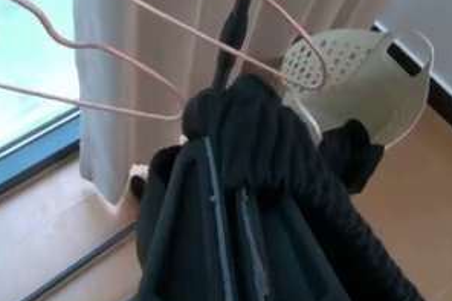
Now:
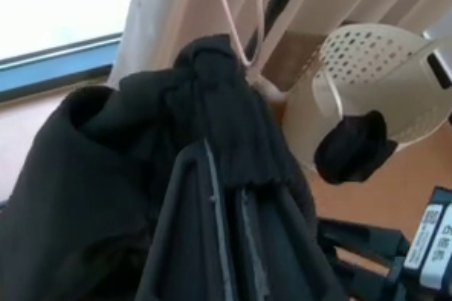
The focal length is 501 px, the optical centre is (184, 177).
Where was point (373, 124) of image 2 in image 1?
[353, 134]
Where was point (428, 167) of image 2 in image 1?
[418, 153]
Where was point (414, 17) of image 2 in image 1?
[362, 12]
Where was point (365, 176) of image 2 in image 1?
[361, 185]
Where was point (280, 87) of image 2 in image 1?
hidden
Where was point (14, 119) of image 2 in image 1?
out of view
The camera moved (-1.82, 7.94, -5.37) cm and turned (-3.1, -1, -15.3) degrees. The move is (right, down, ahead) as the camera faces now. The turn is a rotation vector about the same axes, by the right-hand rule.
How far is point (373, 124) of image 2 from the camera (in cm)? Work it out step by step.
Match in image 1: (353, 134)
Lens distortion: small
Without the rotation = (353, 134) rotated by (3.1, 1, 15.3) degrees = (372, 154)
Parallax in y = 154 - 124 = 30 px
Pixels from centre = 154 - 177 = -23 px
Depth = (focal length * move down - pixels from centre * move ahead) / parallax = (501 * 7.94 - (-23) * (-5.37)) / 30 = (3977.94 - 123.51) / 30 = 3854.43 / 30 = 128.5 cm
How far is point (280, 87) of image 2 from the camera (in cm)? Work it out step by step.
Match in image 1: hidden, so can't triangulate
Depth by eye ~ 164.3 cm
